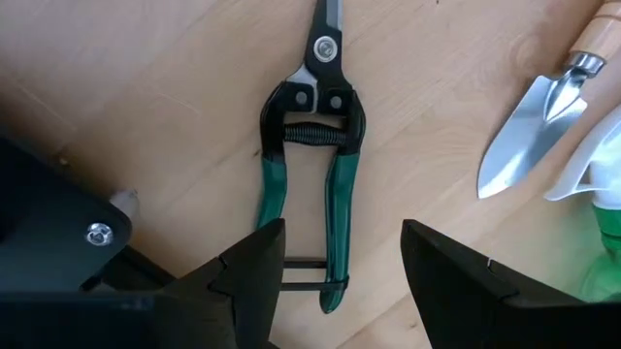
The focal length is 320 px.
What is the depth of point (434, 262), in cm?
8.2
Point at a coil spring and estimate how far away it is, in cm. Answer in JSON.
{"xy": [311, 134], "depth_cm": 13.8}
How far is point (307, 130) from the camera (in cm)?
13.8
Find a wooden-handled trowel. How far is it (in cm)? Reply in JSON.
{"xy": [550, 108], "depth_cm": 16.2}
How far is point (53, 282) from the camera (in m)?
0.122
